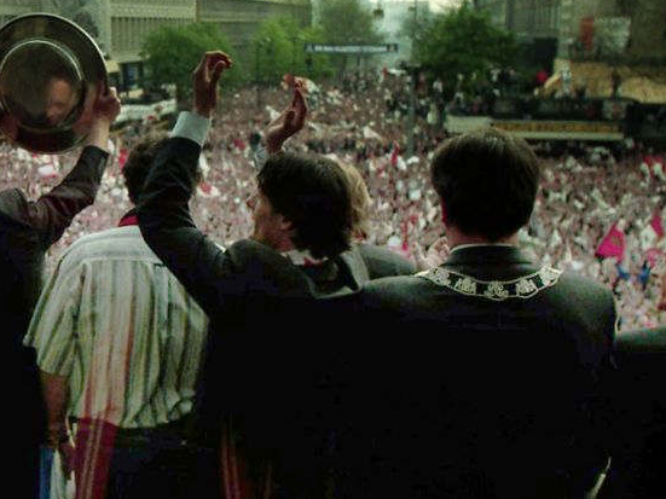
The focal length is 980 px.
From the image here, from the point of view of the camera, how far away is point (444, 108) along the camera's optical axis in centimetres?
4600

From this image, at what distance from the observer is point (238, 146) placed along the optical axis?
99.3 ft

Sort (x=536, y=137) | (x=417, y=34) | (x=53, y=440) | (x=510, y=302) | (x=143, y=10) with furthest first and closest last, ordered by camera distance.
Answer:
(x=417, y=34)
(x=143, y=10)
(x=536, y=137)
(x=53, y=440)
(x=510, y=302)

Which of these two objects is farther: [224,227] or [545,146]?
[545,146]

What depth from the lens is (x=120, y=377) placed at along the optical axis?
7.60ft

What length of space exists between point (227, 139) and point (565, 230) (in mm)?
19922

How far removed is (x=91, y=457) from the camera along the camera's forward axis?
7.66 feet

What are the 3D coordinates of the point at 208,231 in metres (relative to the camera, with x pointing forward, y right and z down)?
(15.24, -1.96, -0.28)

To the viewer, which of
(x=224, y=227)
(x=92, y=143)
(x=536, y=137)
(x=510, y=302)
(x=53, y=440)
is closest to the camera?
(x=510, y=302)

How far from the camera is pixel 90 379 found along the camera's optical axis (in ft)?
7.65

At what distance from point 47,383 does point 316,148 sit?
2729cm

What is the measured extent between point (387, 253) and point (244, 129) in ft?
128

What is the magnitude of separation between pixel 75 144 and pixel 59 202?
16.4 inches

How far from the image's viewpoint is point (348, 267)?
86.2 inches

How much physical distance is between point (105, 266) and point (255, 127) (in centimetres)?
3879

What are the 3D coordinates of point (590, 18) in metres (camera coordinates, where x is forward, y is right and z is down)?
(51.67, 13.17, -11.83)

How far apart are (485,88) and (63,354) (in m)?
43.6

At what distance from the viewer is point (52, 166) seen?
56.4 feet

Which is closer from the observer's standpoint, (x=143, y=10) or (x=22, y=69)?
(x=22, y=69)

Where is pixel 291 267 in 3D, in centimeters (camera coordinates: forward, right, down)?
(210, -9, 4)

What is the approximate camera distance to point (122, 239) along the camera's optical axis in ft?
7.68

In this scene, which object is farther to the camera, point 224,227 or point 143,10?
point 143,10

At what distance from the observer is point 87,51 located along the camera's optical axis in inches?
120
